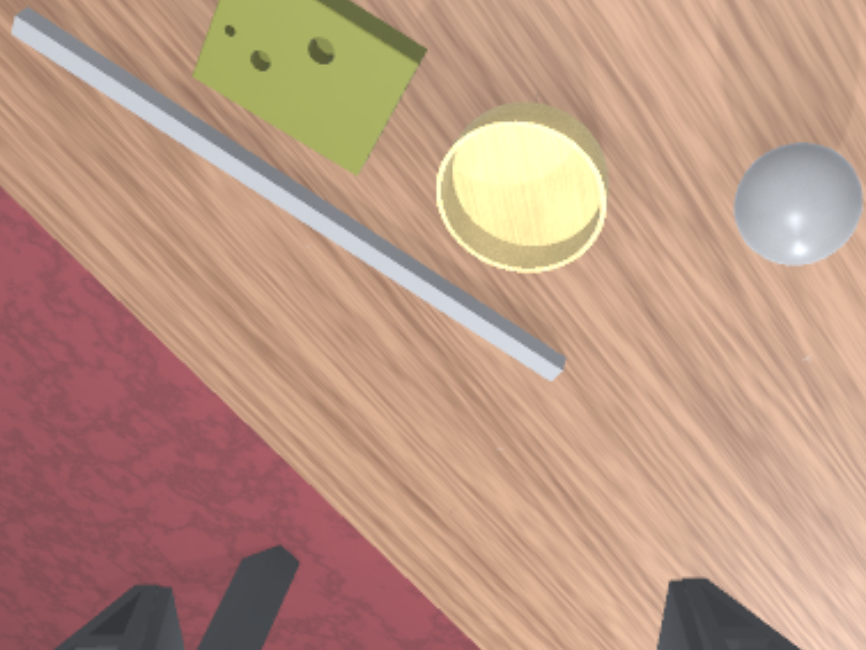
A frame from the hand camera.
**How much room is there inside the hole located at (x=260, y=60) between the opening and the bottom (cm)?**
0.7

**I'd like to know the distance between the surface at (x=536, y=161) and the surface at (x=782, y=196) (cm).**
9.0

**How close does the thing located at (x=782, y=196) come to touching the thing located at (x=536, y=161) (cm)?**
4.3

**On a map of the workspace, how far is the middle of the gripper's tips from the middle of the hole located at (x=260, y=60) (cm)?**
13.0

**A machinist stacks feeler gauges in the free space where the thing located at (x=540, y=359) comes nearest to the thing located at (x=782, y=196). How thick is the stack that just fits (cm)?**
10.2

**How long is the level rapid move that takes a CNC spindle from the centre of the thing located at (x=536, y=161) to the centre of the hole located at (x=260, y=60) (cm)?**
10.5

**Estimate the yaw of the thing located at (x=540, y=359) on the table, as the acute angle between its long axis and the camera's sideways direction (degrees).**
31

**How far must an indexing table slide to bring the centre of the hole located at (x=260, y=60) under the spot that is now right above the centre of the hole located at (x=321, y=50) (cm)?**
2.4

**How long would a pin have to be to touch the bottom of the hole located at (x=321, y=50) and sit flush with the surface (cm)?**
0.8

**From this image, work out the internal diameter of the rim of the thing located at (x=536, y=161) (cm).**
5.9

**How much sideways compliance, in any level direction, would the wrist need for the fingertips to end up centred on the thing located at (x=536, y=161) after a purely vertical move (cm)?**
8.3

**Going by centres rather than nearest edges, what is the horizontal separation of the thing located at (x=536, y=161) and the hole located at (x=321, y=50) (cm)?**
8.7

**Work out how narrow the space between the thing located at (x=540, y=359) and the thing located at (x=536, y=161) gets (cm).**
3.1

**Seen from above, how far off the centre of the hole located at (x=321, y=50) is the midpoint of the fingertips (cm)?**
10.6

